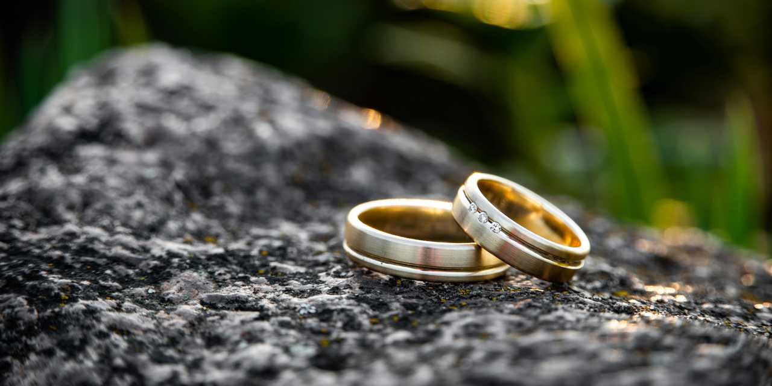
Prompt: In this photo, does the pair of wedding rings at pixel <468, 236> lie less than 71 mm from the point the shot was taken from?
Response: No

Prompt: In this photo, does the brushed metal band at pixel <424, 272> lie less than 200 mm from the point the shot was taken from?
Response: Yes

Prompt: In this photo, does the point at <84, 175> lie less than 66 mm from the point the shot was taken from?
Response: No

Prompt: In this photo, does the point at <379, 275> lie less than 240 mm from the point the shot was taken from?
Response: Yes

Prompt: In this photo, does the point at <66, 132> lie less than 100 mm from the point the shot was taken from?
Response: No

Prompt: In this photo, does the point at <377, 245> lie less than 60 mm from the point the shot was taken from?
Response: No

